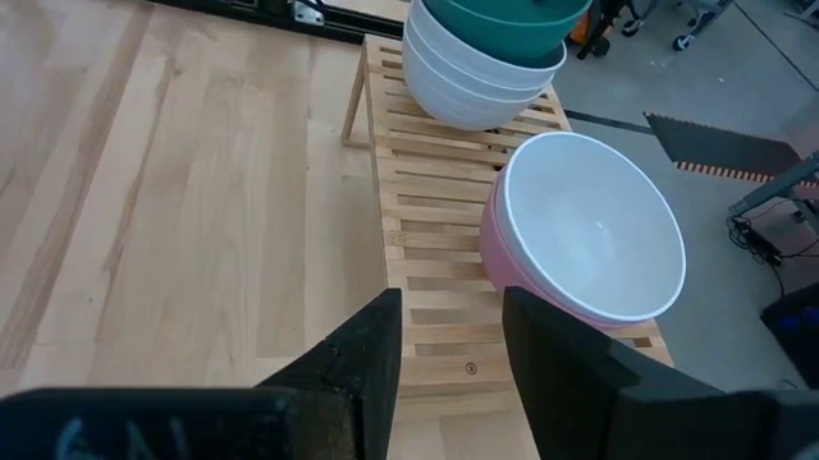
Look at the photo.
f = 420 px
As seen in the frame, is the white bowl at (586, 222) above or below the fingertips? In the frame, the white bowl at (586, 222) is above the fingertips.
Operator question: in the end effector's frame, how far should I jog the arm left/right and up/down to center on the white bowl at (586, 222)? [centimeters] It's 13.4 centimeters to the right and 5.7 centimeters down.
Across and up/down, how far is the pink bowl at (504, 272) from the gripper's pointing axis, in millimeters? To line the gripper up with the pink bowl at (504, 272) in its own frame, it should move 53 millimeters to the right and 70 millimeters down.
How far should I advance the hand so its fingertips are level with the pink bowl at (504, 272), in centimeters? 16.1 centimeters forward.
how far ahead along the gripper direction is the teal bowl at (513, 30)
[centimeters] Around 25.0 centimeters to go.
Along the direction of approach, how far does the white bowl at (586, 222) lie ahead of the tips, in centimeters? The white bowl at (586, 222) is 22.8 centimeters ahead.
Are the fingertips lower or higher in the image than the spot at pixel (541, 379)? The fingertips are higher in the image.
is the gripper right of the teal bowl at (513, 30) nope
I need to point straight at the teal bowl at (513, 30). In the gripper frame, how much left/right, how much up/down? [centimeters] The in-plane displacement from the gripper axis to the teal bowl at (513, 30) amounts to 6.6 centimeters to the right and 9.0 centimeters up.
